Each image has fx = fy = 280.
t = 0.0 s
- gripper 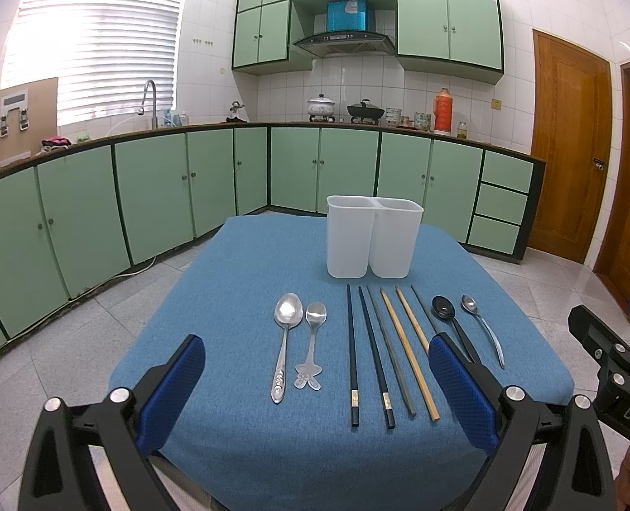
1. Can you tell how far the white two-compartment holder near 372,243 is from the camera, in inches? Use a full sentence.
The distance from the camera to the white two-compartment holder near 372,243 comes out to 17.0 inches.
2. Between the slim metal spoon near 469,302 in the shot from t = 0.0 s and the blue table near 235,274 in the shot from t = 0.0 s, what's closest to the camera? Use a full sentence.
Between the blue table near 235,274 in the shot from t = 0.0 s and the slim metal spoon near 469,302 in the shot from t = 0.0 s, the nearer to the camera turns out to be the slim metal spoon.
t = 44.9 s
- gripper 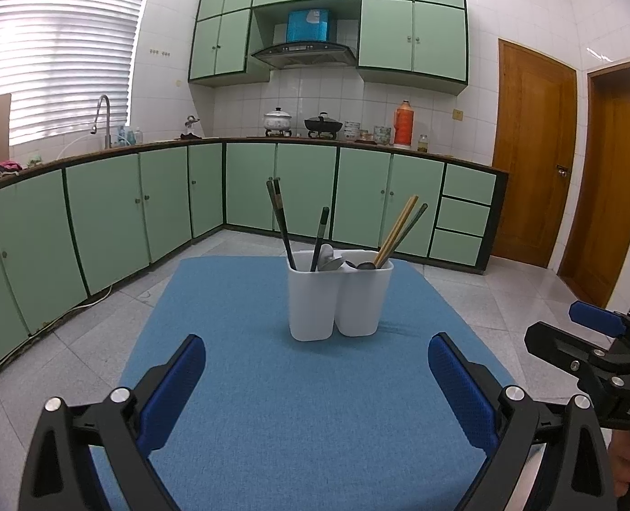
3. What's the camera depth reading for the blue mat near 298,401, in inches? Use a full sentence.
By my estimate, the blue mat near 298,401 is 11.9 inches from the camera.
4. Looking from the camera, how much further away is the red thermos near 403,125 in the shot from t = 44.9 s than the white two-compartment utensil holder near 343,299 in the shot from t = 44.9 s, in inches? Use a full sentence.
The difference in camera distance, the red thermos near 403,125 in the shot from t = 44.9 s minus the white two-compartment utensil holder near 343,299 in the shot from t = 44.9 s, is 48.5 inches.
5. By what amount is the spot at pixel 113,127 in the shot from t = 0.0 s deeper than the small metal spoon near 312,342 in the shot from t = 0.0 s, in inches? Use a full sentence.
Relative to the camera, the spot at pixel 113,127 in the shot from t = 0.0 s is deeper than the small metal spoon near 312,342 in the shot from t = 0.0 s by 40.9 inches.
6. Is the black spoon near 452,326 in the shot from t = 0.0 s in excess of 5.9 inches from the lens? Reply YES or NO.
YES
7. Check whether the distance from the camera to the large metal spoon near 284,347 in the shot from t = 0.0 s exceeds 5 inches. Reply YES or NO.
YES
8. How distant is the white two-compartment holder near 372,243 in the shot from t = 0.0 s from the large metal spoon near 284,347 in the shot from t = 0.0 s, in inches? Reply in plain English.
Straight-line distance, the large metal spoon near 284,347 in the shot from t = 0.0 s to the white two-compartment holder near 372,243 in the shot from t = 0.0 s: 8.6 inches.
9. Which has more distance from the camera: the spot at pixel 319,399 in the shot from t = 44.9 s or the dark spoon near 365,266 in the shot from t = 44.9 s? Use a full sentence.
Of the two, the dark spoon near 365,266 in the shot from t = 44.9 s and the spot at pixel 319,399 in the shot from t = 44.9 s, the farther is the dark spoon near 365,266 in the shot from t = 44.9 s.
